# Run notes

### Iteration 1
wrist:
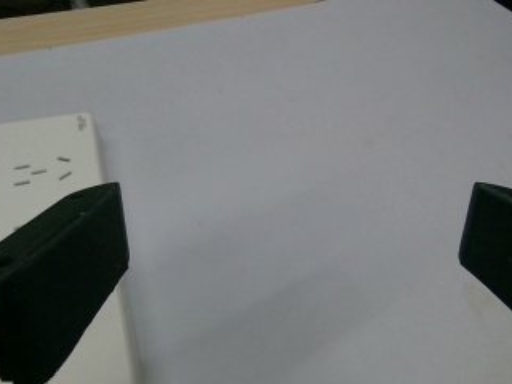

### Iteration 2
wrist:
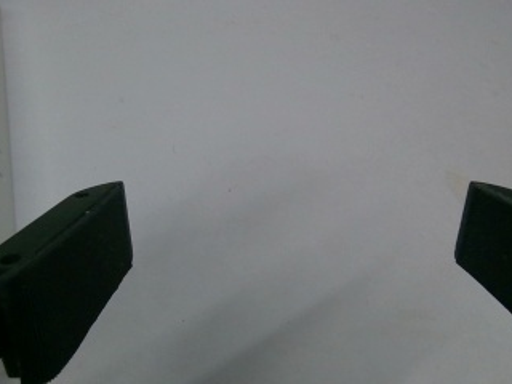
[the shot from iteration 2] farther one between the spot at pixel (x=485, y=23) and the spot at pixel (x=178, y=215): the spot at pixel (x=485, y=23)
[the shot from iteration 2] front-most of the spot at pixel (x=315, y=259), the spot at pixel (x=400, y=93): the spot at pixel (x=315, y=259)
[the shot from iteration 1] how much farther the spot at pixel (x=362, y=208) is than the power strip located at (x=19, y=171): 41 millimetres
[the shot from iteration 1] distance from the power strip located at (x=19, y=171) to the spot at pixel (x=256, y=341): 172 millimetres
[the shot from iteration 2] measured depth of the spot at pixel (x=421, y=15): 295 millimetres
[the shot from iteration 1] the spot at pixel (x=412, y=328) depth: 206 millimetres
